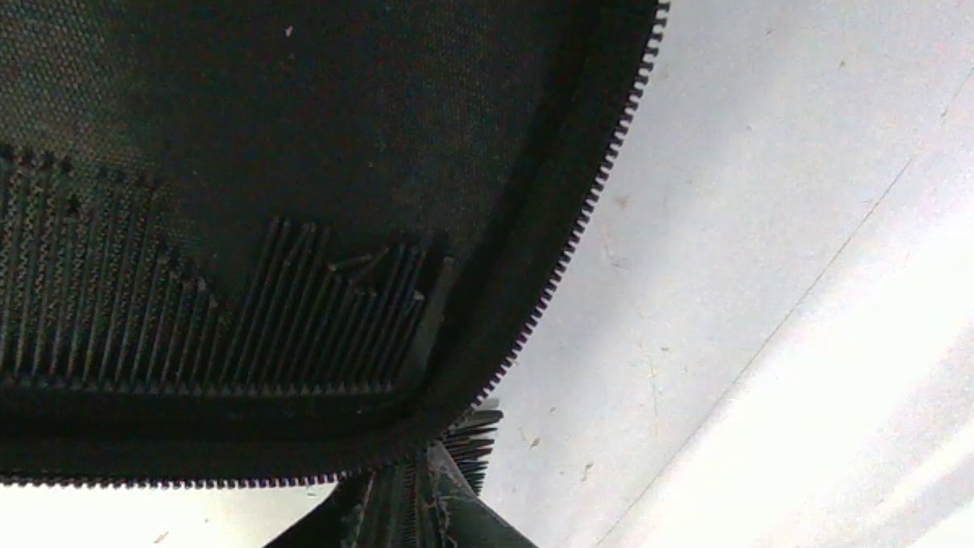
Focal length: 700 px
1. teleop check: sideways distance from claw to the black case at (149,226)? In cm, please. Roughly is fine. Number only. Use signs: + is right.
-3
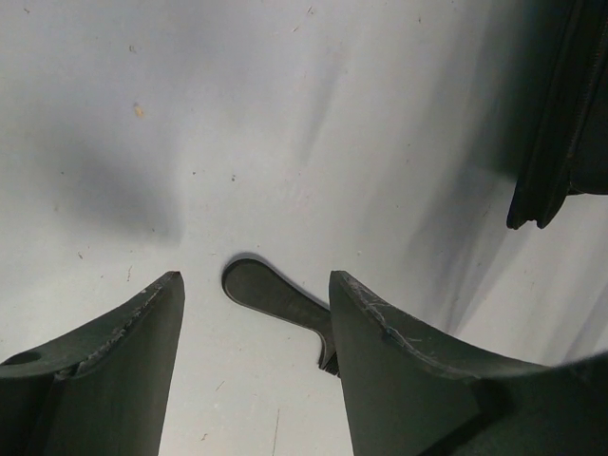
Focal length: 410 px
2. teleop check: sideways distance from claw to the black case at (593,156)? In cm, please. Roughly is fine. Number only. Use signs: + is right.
25
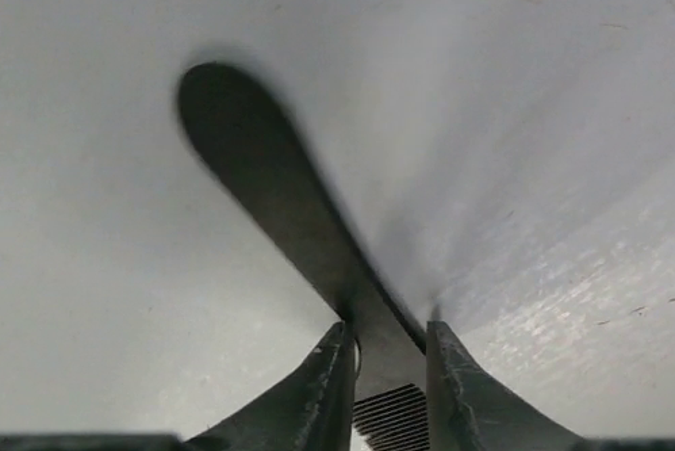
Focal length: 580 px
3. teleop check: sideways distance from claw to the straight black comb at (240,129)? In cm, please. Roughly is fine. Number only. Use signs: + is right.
-3
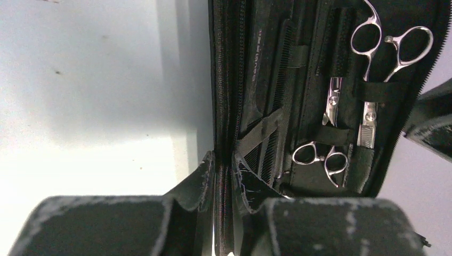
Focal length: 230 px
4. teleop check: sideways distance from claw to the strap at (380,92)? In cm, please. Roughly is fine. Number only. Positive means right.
13
